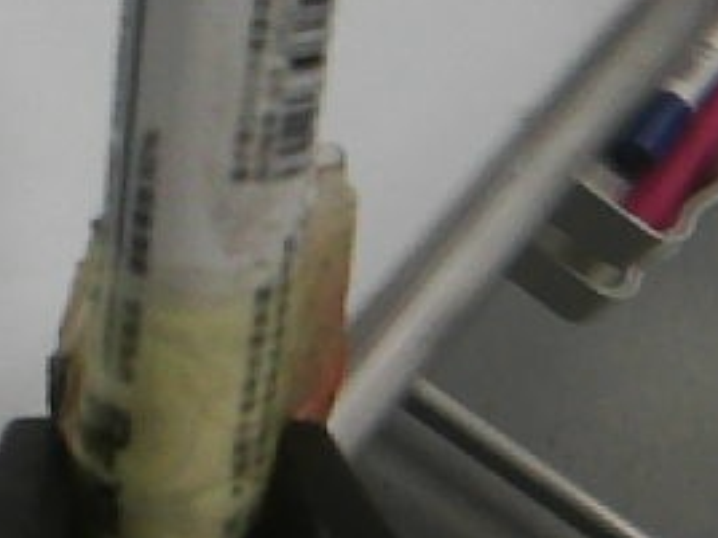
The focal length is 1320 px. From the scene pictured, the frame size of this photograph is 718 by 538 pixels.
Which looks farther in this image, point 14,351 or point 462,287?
point 462,287

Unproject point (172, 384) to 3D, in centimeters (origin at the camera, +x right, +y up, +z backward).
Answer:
(-1.3, -0.8, -8.9)

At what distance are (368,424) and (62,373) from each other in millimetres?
139

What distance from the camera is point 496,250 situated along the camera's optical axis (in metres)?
0.25

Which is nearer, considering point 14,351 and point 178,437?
point 178,437

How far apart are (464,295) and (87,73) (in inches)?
3.73

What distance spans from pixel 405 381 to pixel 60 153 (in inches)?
3.48

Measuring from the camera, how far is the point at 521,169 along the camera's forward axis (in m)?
0.25

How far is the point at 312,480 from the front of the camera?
0.10 meters

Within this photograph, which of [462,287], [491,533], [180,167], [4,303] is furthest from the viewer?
[491,533]

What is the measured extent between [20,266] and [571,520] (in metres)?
1.00

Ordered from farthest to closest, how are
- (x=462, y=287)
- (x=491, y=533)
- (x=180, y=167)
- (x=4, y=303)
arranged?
(x=491, y=533) → (x=462, y=287) → (x=4, y=303) → (x=180, y=167)

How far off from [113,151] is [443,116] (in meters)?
0.15

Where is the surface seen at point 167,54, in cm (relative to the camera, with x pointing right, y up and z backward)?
(-1.1, 1.3, -7.8)

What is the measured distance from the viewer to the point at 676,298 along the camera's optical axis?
134.1 cm

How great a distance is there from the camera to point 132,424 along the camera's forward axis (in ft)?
0.30

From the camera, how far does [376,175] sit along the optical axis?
0.22 m

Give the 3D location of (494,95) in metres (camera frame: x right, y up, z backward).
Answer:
(0.024, 0.031, -0.239)

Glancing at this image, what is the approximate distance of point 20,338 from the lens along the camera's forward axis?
0.17 meters

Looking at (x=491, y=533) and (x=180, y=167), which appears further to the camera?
(x=491, y=533)

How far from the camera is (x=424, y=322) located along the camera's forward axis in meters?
0.24

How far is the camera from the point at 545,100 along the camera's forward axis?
0.25 meters
